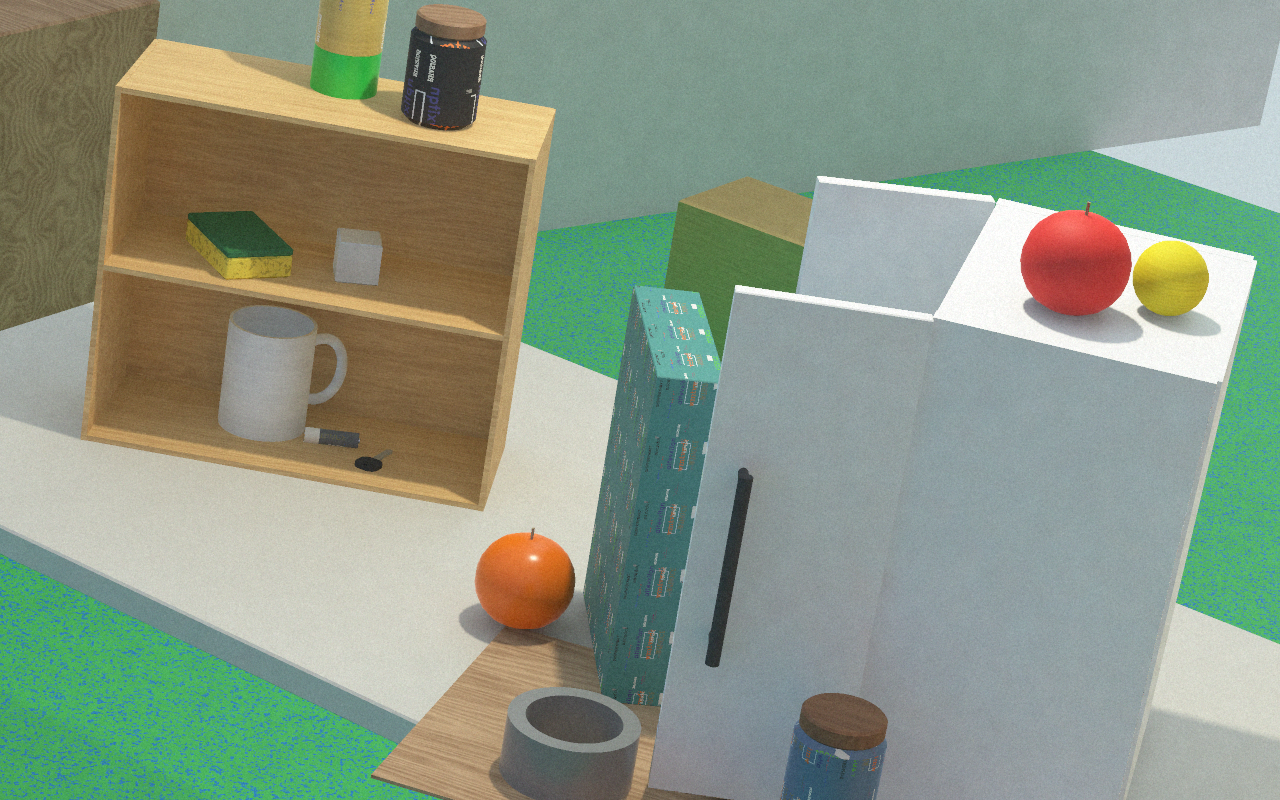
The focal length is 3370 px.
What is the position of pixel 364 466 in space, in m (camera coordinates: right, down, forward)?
(-0.250, 0.060, 3.057)

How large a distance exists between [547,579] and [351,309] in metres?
0.347

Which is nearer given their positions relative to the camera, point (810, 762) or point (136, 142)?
point (810, 762)

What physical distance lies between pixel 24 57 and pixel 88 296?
1.529 ft

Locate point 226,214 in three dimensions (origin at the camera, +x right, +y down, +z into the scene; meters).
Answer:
(-0.376, -0.168, 3.060)

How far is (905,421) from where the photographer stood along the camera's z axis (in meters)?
2.472

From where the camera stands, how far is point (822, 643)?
8.339ft

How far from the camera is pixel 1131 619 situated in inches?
97.91

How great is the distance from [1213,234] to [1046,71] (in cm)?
52.8

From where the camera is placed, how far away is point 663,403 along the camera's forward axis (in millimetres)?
2618

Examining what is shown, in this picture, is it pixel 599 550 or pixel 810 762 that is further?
pixel 599 550

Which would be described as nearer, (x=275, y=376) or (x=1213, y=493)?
(x=275, y=376)

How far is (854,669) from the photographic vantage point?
8.365 ft

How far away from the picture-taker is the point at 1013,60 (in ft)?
23.462

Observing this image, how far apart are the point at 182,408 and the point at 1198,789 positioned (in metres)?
1.006

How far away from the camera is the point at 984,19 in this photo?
7.036m

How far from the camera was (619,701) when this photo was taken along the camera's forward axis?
2718mm
